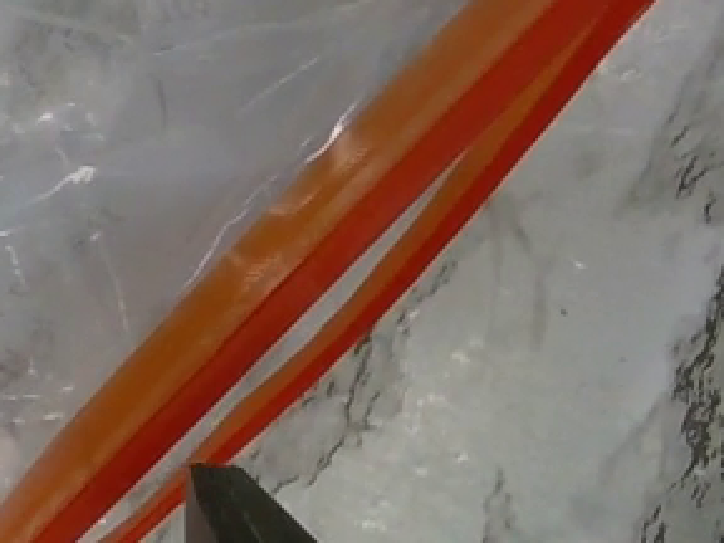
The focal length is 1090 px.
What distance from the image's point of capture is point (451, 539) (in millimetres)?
202

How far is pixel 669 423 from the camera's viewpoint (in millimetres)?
198

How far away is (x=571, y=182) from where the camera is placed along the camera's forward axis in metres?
0.187

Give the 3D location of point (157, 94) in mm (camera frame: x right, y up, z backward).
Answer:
(-34, 29, -179)

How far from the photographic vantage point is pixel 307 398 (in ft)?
0.637

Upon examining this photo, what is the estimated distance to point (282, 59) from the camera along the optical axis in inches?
7.05

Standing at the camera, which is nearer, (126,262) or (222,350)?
(222,350)

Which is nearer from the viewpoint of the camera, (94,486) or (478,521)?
(94,486)

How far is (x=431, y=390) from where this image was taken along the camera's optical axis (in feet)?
0.639

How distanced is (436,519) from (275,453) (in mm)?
31

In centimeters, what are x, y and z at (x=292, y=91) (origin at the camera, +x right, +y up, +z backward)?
(-1.2, 2.9, -18.1)

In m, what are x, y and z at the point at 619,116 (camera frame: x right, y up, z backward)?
(0.038, 0.023, -0.185)

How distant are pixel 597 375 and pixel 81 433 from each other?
0.298ft

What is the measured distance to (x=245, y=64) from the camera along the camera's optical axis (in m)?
0.179

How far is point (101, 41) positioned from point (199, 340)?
6.2cm

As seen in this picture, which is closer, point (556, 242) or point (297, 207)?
point (297, 207)

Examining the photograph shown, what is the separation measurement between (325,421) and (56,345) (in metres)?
0.050

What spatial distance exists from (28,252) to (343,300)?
0.180ft

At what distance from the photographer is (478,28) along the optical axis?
145mm

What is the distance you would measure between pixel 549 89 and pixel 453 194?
22 millimetres

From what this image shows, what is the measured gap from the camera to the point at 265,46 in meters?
0.178
